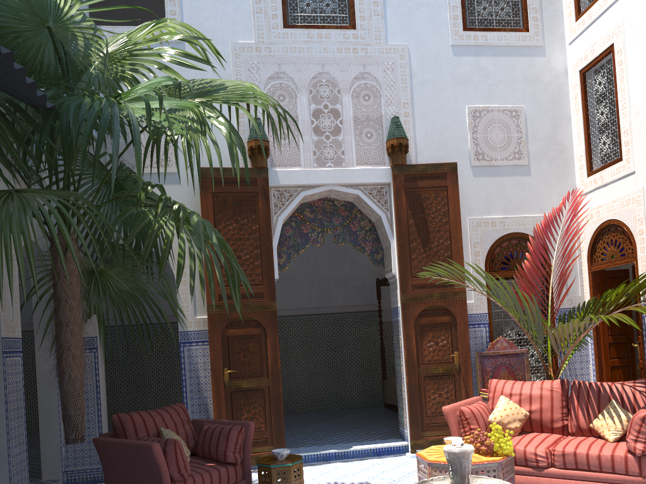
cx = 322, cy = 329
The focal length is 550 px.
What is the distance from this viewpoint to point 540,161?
16.7 ft

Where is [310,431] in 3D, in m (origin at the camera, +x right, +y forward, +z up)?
(-0.14, 5.87, -1.09)

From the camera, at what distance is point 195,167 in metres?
4.65

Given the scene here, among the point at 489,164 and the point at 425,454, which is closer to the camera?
the point at 425,454

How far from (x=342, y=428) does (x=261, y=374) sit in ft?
5.47

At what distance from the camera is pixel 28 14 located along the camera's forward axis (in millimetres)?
2851

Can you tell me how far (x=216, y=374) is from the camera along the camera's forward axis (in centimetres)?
450

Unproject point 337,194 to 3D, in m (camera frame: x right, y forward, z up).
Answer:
(0.13, 4.95, 1.21)

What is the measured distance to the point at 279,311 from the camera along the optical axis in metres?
7.48

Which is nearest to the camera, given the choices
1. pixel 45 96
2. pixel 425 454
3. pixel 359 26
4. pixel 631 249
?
pixel 45 96

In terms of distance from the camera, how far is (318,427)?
609 cm

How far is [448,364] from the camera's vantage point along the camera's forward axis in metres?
4.81

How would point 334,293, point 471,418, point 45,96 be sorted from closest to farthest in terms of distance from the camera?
1. point 45,96
2. point 471,418
3. point 334,293

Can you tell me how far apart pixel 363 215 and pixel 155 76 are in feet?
7.92

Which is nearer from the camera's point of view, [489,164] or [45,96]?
[45,96]

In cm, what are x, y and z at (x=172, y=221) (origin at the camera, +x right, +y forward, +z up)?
(-100, 367, 72)

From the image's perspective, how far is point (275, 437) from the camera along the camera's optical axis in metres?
4.60

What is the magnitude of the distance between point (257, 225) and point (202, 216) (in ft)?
1.48

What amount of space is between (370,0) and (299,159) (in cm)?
158

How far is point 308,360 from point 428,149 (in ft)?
11.4

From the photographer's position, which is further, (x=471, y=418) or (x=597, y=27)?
(x=597, y=27)

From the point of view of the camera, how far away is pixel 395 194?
4.80m

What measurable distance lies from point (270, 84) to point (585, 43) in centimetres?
281
